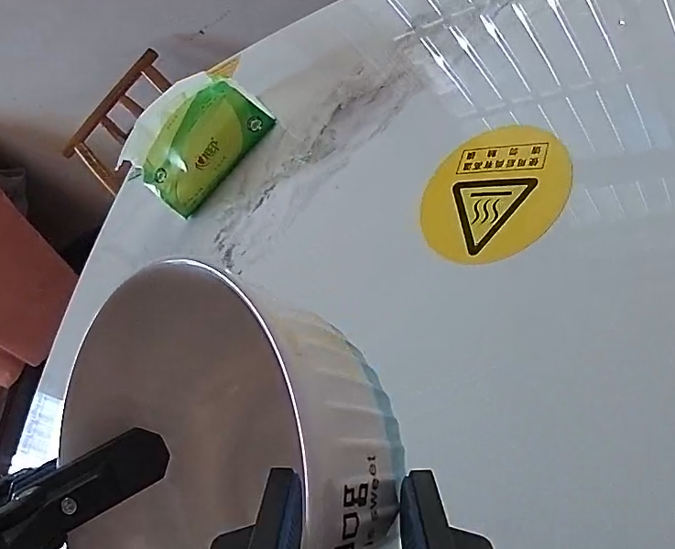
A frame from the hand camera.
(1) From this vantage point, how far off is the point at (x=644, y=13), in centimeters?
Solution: about 30.7 cm
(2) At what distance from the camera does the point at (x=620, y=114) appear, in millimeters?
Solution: about 284 mm
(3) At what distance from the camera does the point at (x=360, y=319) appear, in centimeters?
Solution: about 33.6 cm
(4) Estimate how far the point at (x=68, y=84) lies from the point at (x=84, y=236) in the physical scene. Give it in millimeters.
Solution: about 1169 mm
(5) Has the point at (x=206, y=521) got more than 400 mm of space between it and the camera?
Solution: nope
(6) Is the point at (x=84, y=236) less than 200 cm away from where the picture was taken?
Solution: nope
